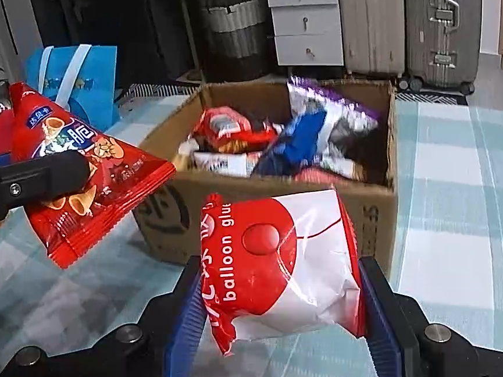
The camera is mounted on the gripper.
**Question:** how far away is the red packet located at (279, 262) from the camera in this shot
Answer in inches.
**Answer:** 4.2 inches.

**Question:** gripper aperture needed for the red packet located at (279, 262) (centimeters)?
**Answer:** 4.8 centimeters.

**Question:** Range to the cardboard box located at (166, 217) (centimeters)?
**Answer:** 25.7 centimeters.

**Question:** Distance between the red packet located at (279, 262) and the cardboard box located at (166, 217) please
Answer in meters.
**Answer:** 0.173 meters.

